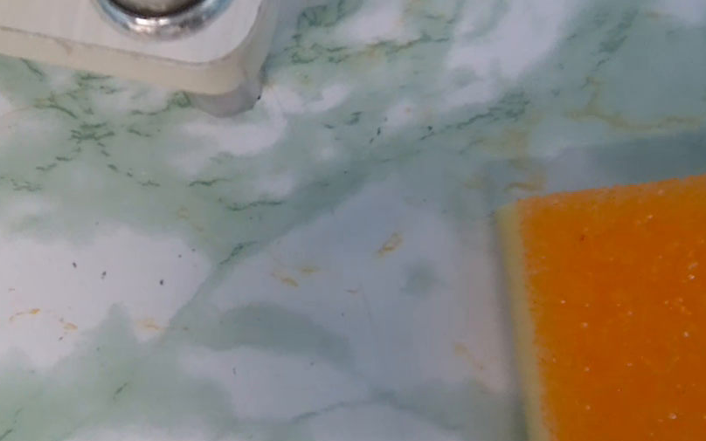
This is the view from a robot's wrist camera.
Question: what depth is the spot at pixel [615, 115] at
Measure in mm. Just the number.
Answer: 173

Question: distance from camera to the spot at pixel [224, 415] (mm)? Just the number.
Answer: 158

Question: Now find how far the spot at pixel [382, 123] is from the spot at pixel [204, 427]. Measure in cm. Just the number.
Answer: 9.4

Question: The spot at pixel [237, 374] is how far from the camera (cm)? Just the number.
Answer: 16.0

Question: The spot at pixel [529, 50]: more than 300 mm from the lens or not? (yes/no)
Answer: No

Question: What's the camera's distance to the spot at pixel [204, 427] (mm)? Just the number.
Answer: 158

